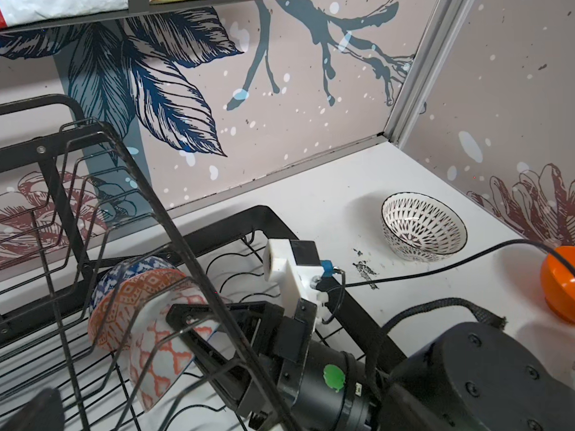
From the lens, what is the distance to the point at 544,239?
0.682m

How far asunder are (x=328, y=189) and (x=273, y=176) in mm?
106

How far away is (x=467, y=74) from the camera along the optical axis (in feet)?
2.238

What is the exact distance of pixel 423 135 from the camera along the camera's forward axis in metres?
0.789

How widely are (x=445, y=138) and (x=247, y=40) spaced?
478 mm

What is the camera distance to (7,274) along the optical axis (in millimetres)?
405

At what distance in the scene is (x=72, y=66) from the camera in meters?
0.338

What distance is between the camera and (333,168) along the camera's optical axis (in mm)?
671

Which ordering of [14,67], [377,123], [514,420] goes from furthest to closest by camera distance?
[377,123], [14,67], [514,420]

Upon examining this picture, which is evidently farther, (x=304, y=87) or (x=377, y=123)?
(x=377, y=123)

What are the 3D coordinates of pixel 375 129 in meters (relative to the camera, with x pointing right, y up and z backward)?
(0.188, 0.182, -0.796)

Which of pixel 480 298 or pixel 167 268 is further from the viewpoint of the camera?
pixel 480 298

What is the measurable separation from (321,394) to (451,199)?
0.535 m

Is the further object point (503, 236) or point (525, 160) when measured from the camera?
point (525, 160)

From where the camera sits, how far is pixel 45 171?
9.04 inches

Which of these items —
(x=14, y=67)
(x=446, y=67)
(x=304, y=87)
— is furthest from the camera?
(x=446, y=67)

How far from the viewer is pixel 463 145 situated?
73.1 centimetres

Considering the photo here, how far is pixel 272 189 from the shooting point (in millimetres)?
600

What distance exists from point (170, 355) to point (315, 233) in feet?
1.133

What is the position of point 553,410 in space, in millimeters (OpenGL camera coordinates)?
(119, -85, -180)

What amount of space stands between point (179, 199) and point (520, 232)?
63.2 centimetres

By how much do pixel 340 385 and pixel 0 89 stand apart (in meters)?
0.427

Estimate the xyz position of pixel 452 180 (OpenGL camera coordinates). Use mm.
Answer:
(333, 69, -773)
